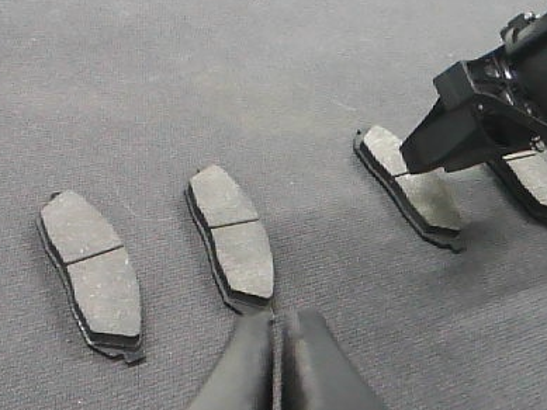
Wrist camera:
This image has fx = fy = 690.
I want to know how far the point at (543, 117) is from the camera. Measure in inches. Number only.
14.5
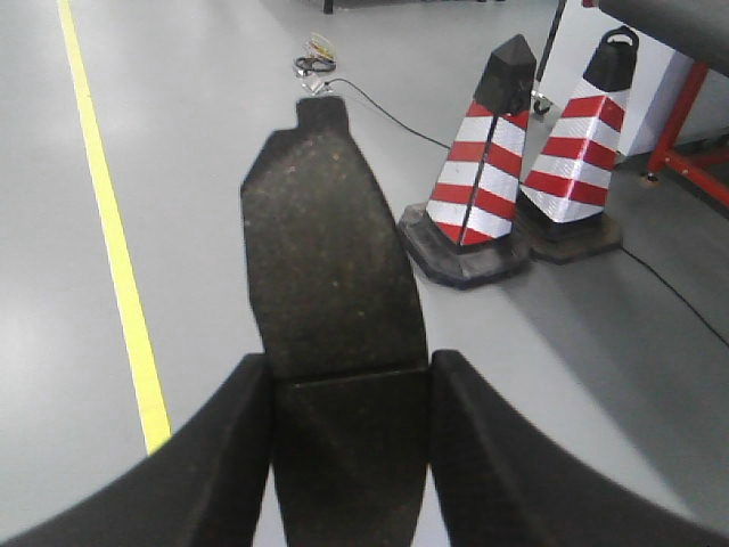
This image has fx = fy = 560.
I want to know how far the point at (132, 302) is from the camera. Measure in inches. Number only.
60.0
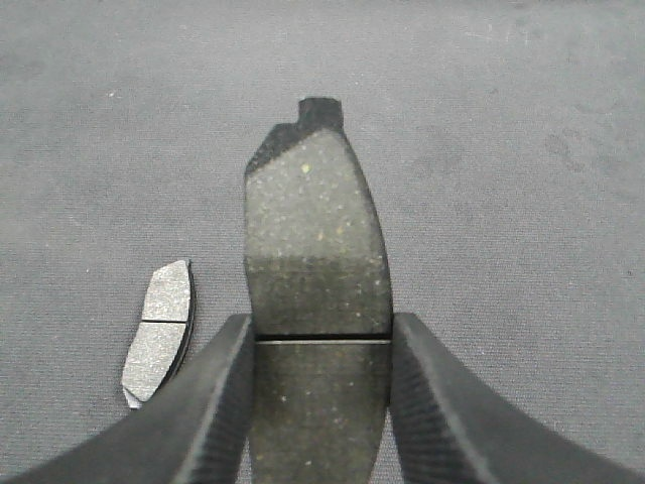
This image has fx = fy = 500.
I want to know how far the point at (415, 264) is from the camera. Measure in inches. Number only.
14.9
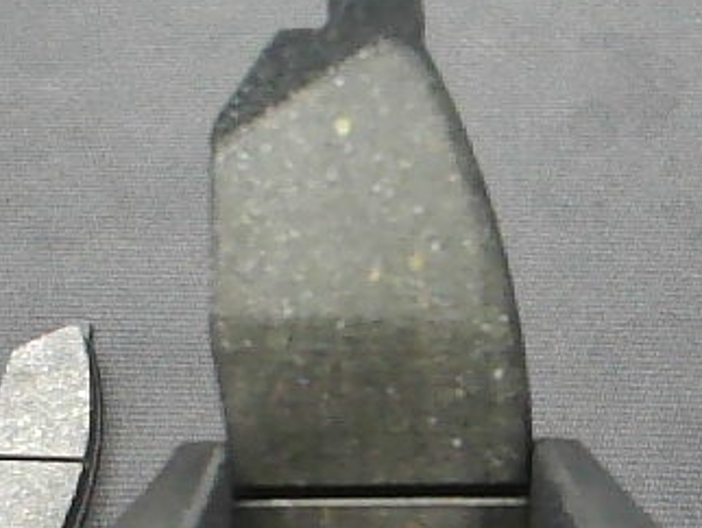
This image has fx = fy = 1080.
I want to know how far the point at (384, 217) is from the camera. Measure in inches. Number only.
4.6
